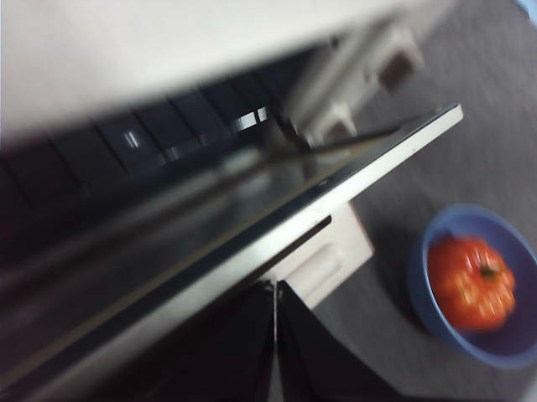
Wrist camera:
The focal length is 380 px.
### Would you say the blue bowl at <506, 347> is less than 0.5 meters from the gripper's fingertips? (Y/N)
Y.

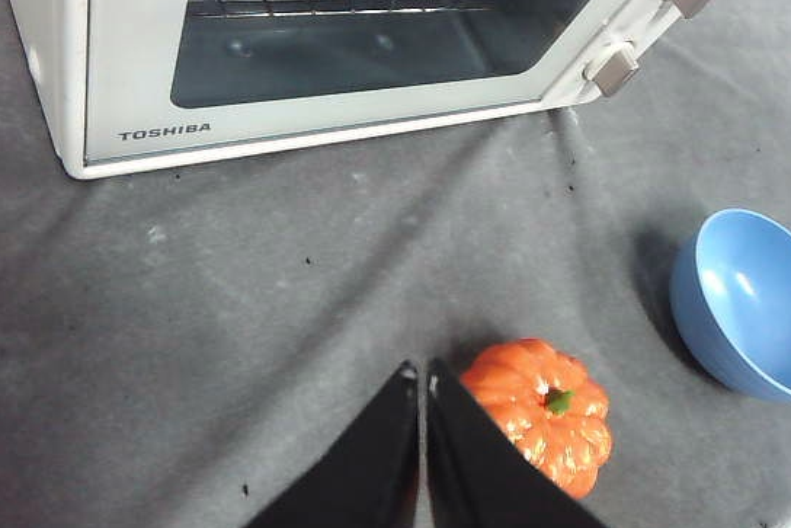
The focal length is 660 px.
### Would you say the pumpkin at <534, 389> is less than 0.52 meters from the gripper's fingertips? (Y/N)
Y.

